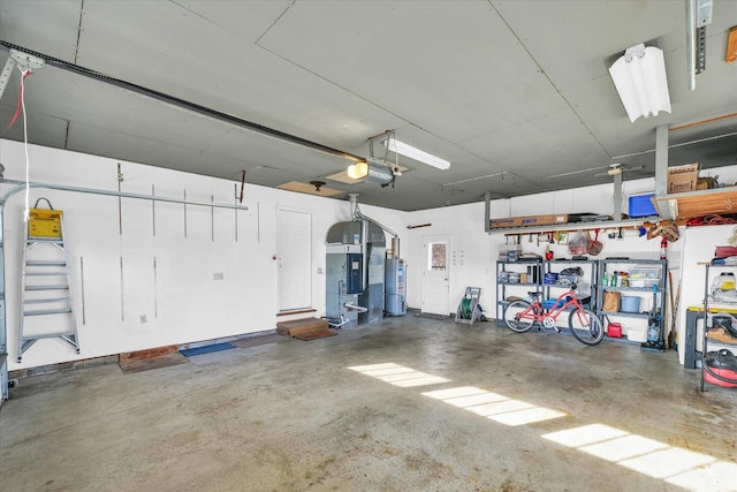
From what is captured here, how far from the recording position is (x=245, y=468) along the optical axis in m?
2.25

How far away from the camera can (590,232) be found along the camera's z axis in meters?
6.12

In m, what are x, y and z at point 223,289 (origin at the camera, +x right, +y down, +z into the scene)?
(-2.58, 0.78, 5.56)

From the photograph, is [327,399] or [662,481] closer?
[662,481]

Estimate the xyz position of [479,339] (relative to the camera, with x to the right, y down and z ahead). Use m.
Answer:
(2.09, 1.76, 5.86)

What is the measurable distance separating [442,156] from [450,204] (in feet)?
12.5

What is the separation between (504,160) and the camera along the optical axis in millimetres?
4516

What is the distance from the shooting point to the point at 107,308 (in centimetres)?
441

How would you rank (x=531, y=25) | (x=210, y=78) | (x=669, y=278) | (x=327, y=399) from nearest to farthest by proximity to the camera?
(x=531, y=25) → (x=210, y=78) → (x=327, y=399) → (x=669, y=278)

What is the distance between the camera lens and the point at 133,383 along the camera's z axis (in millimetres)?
3756

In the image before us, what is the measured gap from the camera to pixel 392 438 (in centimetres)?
262

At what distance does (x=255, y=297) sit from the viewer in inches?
235

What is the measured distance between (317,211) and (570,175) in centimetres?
497

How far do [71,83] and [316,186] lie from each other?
3798 mm

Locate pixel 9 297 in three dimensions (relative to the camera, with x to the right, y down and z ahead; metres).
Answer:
(-4.35, 0.63, 3.78)

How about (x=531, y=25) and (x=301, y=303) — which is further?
(x=301, y=303)

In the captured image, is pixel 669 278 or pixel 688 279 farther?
pixel 669 278

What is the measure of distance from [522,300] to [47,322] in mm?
7855

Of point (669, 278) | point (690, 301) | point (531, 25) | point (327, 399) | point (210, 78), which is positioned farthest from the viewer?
point (669, 278)

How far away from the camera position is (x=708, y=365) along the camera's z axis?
358cm

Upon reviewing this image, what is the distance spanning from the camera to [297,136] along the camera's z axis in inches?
143

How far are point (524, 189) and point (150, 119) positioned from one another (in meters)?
6.29

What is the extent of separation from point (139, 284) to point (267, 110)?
140 inches
